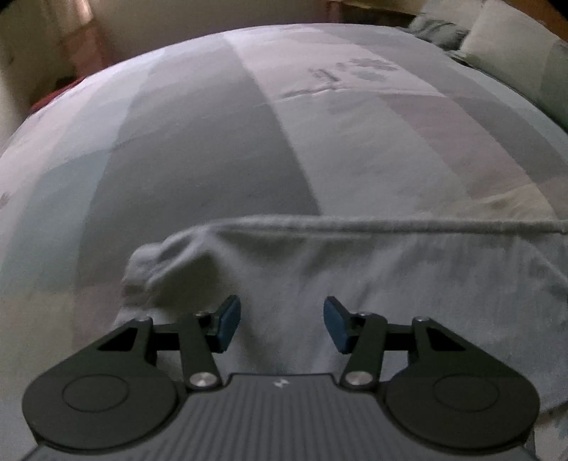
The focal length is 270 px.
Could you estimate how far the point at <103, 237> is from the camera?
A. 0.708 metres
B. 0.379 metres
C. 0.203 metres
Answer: C
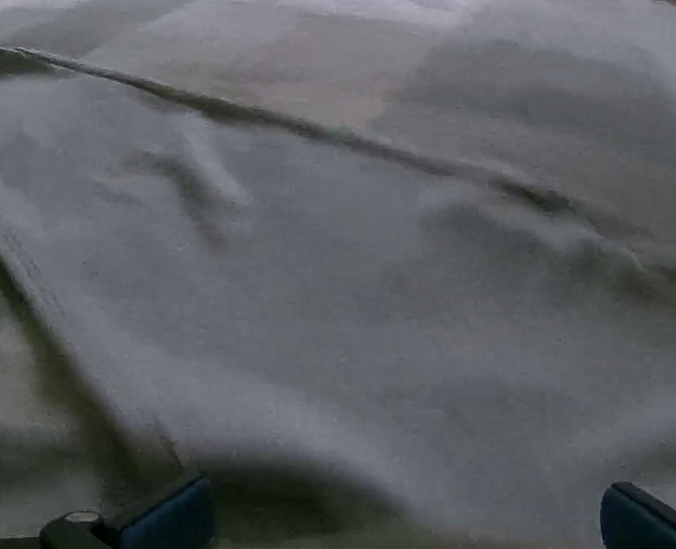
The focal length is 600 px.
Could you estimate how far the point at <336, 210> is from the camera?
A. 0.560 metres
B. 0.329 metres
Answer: B
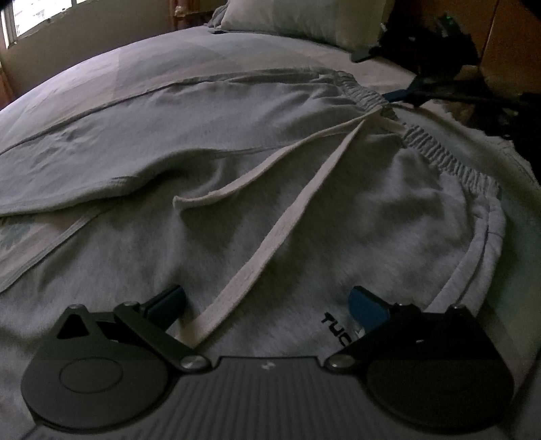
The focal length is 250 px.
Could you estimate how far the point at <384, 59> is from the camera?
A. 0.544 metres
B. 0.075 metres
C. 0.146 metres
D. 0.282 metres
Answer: A
